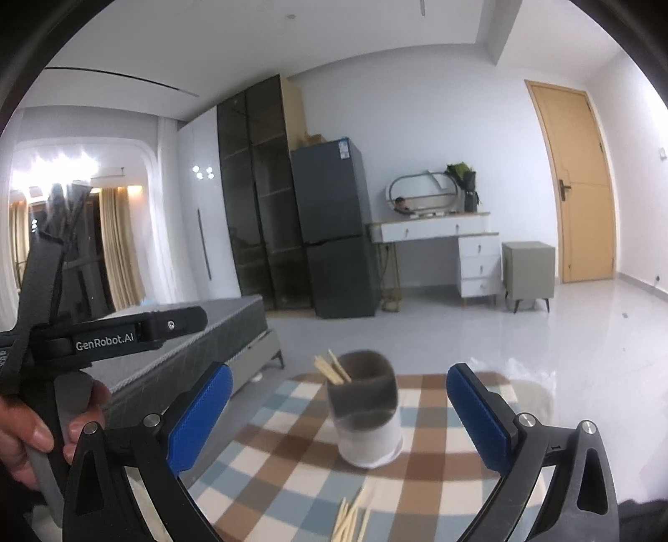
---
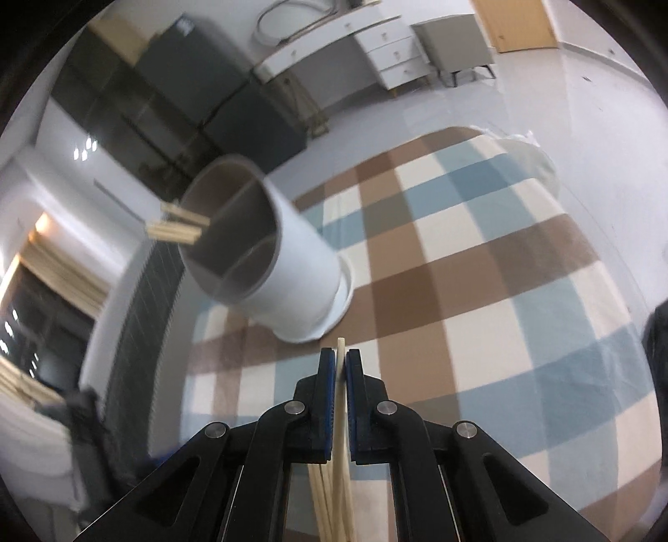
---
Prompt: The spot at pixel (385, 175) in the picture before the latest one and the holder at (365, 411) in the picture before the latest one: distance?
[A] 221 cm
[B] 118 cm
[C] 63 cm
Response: A

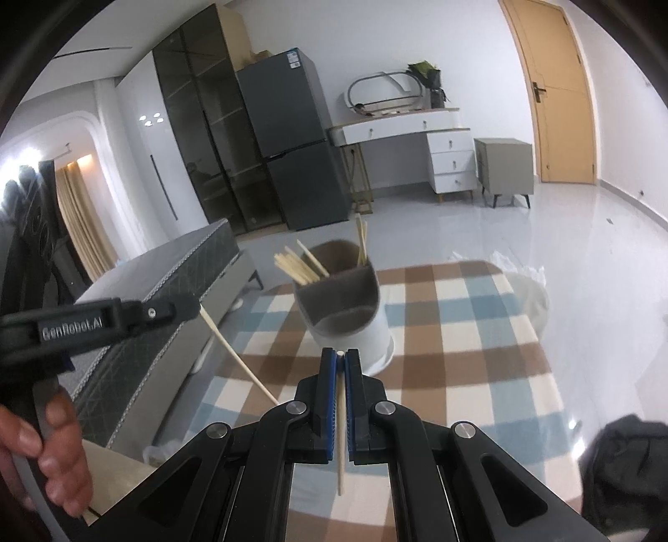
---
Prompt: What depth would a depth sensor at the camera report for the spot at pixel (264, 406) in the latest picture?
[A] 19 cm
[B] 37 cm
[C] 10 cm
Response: B

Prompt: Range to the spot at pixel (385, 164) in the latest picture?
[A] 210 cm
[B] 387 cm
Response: A

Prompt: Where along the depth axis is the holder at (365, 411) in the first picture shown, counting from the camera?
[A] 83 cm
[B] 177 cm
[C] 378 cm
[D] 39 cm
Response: D

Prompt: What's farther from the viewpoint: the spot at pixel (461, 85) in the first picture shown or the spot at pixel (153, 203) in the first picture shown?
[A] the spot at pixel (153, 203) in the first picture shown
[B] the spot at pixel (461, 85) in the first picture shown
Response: A

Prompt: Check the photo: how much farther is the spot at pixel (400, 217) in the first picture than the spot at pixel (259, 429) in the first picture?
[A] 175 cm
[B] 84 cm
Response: A

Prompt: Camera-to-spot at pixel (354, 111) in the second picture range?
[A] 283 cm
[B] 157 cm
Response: B

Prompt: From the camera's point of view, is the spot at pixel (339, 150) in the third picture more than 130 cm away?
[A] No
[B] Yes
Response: B

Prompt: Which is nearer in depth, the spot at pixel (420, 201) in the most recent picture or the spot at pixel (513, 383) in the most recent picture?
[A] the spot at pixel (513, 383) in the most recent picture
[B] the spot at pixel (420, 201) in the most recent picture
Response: A

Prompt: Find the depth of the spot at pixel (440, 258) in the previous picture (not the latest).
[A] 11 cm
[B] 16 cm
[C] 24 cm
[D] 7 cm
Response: C

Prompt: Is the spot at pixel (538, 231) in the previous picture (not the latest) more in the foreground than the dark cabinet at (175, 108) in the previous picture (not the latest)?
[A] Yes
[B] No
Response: A

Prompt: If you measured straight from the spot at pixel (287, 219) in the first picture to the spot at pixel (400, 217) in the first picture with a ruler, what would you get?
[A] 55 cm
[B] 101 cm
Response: B

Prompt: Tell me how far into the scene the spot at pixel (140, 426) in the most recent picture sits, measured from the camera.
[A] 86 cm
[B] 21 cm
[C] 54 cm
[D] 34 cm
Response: C

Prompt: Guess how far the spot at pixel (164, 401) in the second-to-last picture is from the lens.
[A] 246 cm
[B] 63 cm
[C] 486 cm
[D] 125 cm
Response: B

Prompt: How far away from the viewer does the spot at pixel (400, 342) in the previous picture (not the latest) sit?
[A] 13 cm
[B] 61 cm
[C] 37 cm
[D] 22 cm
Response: D

